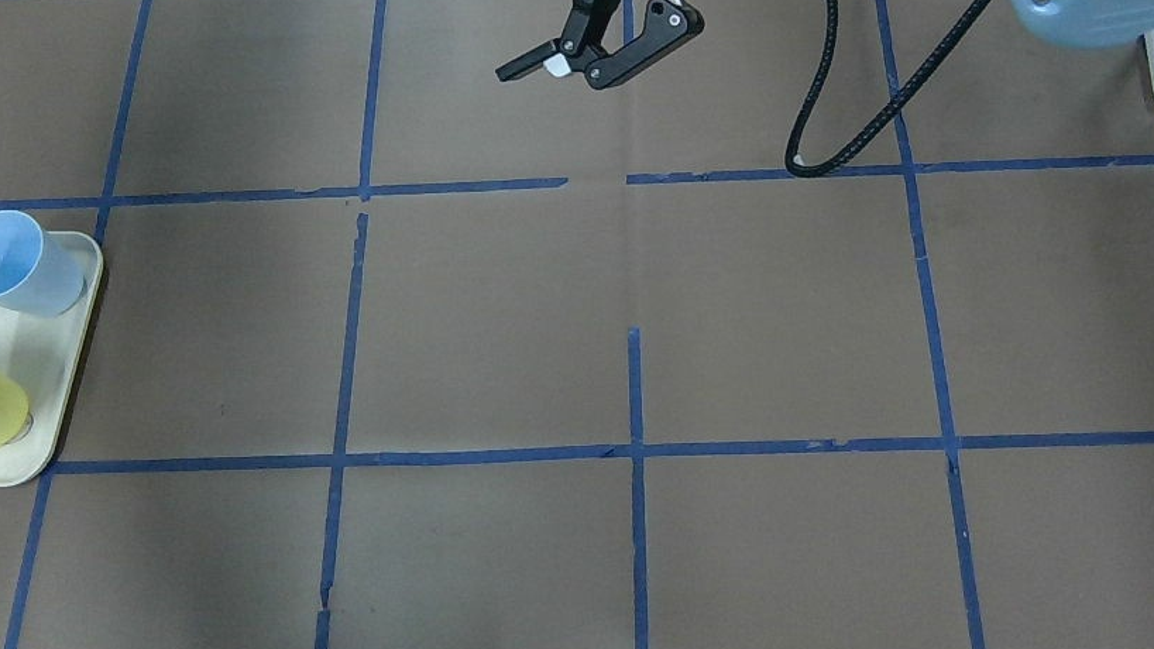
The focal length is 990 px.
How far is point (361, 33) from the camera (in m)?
0.962
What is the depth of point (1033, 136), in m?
0.878
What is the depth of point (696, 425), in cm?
79.3
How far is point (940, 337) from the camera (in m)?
0.809
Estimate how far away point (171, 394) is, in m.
0.826
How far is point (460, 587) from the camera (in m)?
0.748
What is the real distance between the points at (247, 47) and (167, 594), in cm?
49.7
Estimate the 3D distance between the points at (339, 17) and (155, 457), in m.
0.440
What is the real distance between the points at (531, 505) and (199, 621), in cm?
26.4
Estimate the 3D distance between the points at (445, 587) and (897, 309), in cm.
42.5
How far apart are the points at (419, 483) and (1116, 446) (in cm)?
54.7
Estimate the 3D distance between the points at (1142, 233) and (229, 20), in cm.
87.0
